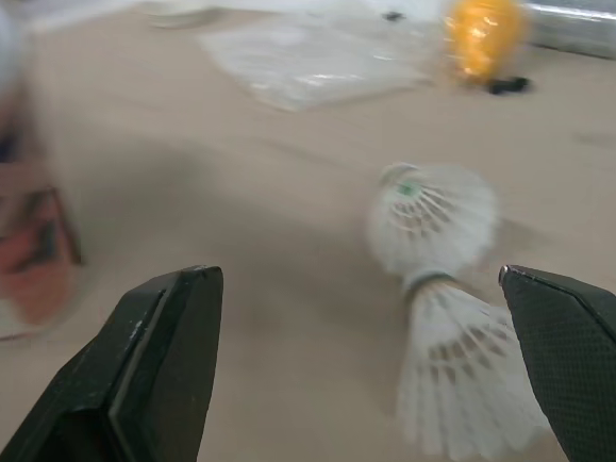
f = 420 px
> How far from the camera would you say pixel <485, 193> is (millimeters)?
226 millimeters.
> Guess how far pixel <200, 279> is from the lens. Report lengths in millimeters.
85 millimeters.
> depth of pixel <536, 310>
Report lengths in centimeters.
9 centimeters.
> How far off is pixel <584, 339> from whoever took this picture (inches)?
3 inches.
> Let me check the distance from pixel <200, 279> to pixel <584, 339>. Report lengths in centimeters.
7 centimeters.
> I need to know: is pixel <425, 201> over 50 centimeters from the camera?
No.
